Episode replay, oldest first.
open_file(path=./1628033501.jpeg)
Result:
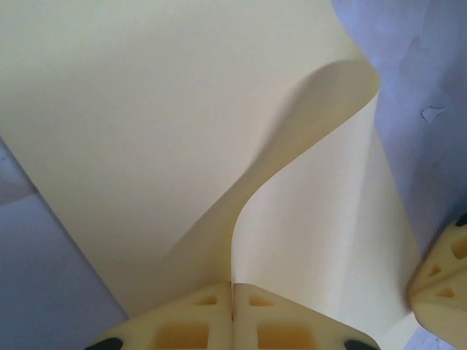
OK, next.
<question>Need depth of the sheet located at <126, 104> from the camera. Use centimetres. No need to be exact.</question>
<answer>8</answer>
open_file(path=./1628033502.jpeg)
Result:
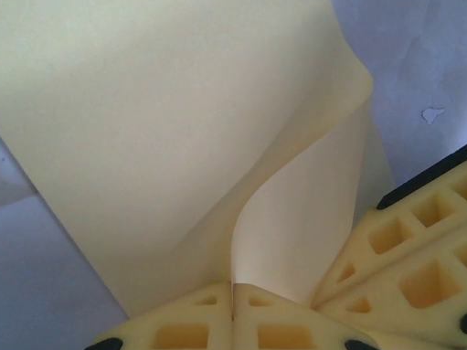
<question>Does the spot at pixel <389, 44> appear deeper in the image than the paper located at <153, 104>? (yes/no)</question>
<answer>Yes</answer>
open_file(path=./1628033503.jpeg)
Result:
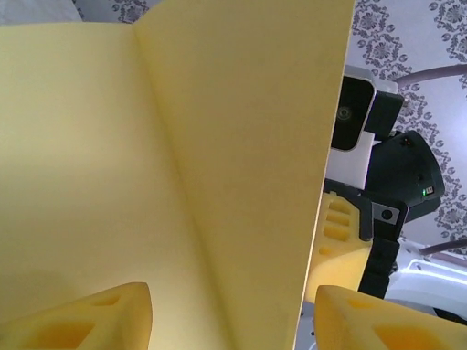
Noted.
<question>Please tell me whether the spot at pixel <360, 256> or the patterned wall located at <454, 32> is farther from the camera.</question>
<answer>patterned wall located at <454, 32></answer>
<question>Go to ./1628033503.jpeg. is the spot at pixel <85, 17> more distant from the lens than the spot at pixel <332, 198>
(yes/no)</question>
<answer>Yes</answer>
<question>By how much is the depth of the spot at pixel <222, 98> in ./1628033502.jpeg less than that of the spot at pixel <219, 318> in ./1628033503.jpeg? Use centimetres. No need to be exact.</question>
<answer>4</answer>
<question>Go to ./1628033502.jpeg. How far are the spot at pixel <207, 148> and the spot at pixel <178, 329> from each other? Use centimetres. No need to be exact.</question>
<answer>4</answer>
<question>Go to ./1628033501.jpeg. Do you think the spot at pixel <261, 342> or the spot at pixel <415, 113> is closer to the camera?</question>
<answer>spot at pixel <261, 342></answer>
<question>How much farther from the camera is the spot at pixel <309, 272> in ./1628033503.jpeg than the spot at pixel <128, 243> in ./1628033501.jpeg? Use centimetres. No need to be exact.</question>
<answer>6</answer>
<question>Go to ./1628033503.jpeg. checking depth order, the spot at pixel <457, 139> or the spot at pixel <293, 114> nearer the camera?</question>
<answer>spot at pixel <293, 114></answer>
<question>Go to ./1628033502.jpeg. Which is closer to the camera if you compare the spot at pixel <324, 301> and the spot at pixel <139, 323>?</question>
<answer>spot at pixel <139, 323></answer>
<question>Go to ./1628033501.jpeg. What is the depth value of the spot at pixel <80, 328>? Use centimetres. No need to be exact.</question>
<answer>8</answer>
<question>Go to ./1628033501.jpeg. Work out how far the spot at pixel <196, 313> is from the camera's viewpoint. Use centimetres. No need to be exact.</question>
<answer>8</answer>
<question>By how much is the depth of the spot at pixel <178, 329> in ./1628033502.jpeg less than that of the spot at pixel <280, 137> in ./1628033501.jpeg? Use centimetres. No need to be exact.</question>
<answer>3</answer>
